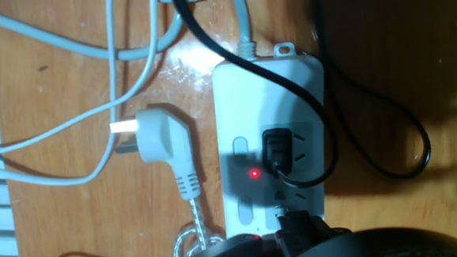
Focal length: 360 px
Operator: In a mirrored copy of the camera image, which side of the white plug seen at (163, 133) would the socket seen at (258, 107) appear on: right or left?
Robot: Left.
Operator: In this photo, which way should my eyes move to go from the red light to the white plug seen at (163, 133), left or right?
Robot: Left.
